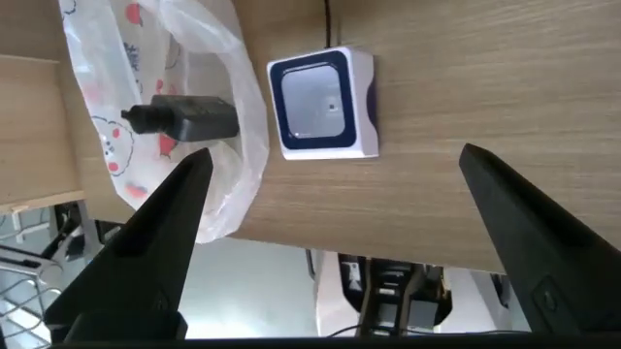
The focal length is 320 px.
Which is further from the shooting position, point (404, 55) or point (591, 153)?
point (404, 55)

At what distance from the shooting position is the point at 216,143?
0.46 metres

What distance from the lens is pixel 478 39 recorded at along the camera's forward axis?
286 millimetres

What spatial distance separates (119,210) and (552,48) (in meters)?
0.69

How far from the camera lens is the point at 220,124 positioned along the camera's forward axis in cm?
39.6

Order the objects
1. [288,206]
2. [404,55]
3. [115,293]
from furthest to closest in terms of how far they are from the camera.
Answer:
[288,206] > [404,55] > [115,293]

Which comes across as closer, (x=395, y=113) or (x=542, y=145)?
(x=542, y=145)

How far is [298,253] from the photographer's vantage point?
4.536 feet

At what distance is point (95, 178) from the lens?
63.6cm

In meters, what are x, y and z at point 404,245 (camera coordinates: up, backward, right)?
(-0.080, -0.354, 0.105)

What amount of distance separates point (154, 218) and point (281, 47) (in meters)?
0.34

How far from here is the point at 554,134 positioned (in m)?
0.27

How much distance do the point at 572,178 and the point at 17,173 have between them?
0.85m

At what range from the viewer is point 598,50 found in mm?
249

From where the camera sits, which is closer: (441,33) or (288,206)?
(441,33)

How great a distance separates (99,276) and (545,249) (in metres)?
0.11

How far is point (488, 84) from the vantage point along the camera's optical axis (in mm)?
288

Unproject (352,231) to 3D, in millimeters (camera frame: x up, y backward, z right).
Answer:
(-69, -381, 51)

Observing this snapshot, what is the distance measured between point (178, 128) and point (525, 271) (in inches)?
13.55

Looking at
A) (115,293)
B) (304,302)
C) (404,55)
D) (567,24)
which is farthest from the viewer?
(304,302)

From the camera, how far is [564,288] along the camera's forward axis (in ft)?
0.24

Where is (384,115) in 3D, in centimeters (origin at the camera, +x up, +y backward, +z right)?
(6.2, -33.9, 8.0)
